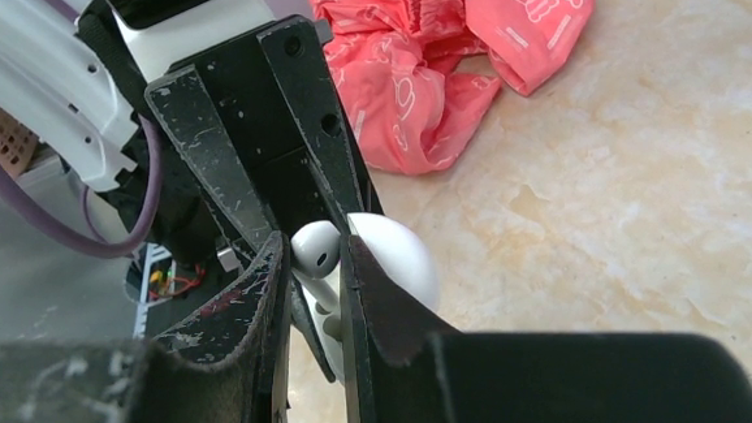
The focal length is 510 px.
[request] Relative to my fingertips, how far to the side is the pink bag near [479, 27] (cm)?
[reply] 14.8 centimetres right
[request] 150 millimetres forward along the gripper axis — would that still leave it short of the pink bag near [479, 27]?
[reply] yes
